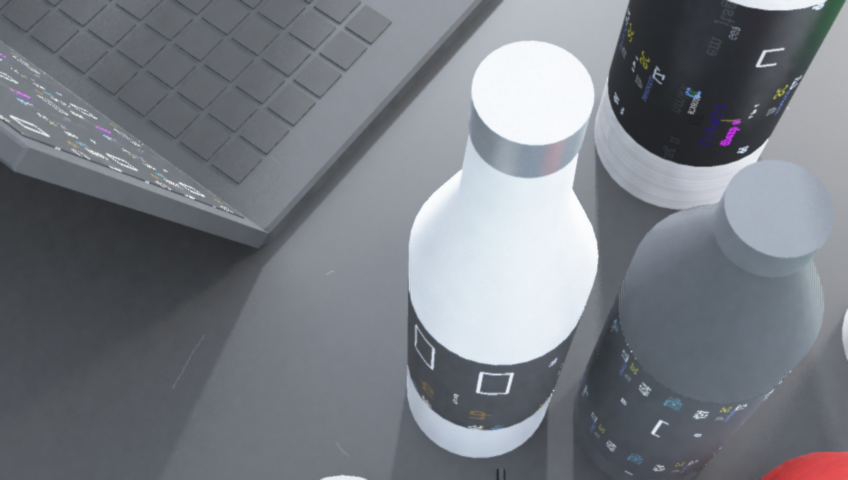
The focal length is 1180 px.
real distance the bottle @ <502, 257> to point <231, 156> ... 226 mm
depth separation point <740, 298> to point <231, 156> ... 191 mm
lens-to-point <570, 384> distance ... 499 mm
